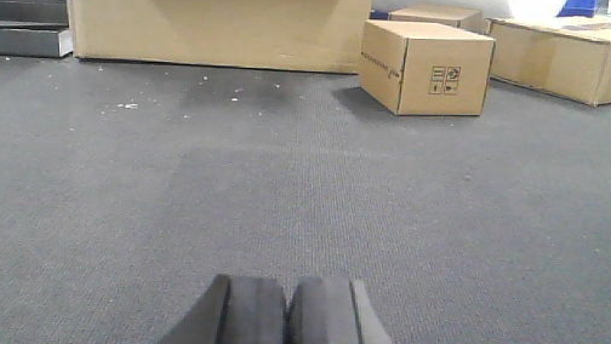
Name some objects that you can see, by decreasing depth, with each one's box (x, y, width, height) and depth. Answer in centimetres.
small brown cardboard box: [389, 4, 96, 29], 94.5 cm
small brown cardboard box: [359, 21, 136, 94], 70.5 cm

